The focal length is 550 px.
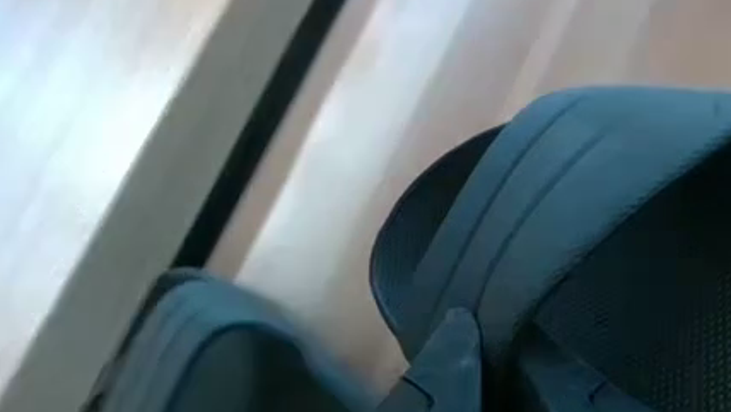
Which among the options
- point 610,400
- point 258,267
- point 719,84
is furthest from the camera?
point 258,267

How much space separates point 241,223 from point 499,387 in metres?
0.26

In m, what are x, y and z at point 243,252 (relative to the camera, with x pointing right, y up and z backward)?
(-0.066, -0.026, -0.316)

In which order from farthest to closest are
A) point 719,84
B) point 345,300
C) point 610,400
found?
point 345,300 > point 719,84 > point 610,400

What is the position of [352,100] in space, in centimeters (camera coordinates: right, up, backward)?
(-0.6, 5.8, -31.1)

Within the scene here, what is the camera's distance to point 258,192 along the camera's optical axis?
0.33m

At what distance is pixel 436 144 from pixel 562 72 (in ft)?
0.21

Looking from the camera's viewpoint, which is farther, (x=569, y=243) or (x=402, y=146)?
(x=402, y=146)

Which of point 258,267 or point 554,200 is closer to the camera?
point 554,200

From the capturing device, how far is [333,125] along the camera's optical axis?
311 millimetres

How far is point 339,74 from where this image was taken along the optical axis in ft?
1.08

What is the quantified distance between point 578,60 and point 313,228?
14.8 centimetres

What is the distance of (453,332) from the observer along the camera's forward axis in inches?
3.53

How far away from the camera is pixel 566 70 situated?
0.749ft

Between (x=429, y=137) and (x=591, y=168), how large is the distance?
17.2cm

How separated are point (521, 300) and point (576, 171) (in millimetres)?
26

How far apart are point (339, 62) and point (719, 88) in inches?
8.30

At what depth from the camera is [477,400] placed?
67 millimetres

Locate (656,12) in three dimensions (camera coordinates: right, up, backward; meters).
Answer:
(0.115, 0.077, -0.211)

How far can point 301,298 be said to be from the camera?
0.27 m

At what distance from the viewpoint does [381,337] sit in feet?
0.76

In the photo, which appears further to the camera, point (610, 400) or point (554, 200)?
point (554, 200)

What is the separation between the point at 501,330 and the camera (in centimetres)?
8.8
